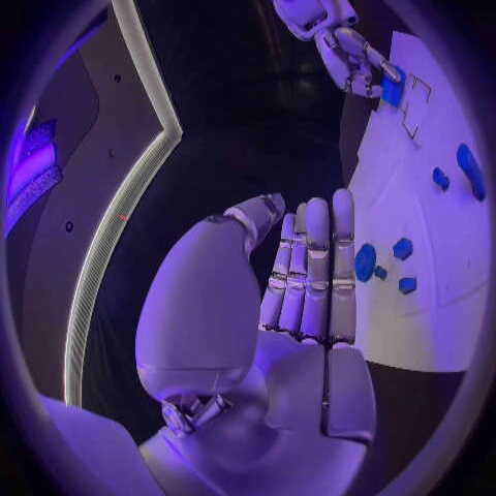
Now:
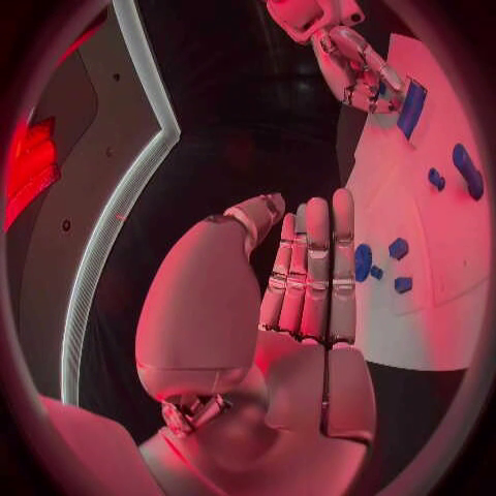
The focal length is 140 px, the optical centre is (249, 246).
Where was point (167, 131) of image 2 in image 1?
[169, 131]
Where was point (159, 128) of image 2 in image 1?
[161, 128]
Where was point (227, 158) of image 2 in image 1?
[229, 158]
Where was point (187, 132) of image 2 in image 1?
[189, 132]
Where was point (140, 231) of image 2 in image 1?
[142, 232]
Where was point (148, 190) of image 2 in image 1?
[150, 190]
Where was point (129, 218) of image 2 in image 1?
[132, 218]
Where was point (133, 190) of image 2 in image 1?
[135, 190]
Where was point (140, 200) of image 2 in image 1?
[142, 201]
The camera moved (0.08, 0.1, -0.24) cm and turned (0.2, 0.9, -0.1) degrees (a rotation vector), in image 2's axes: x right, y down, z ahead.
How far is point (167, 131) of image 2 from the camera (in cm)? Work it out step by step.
Match in image 1: (169, 131)
Lens distortion: too large to triangulate
Estimated depth ≈ 120.5 cm
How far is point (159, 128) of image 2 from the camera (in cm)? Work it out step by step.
Match in image 1: (161, 128)
Lens distortion: too large to triangulate
Estimated depth ≈ 112.8 cm
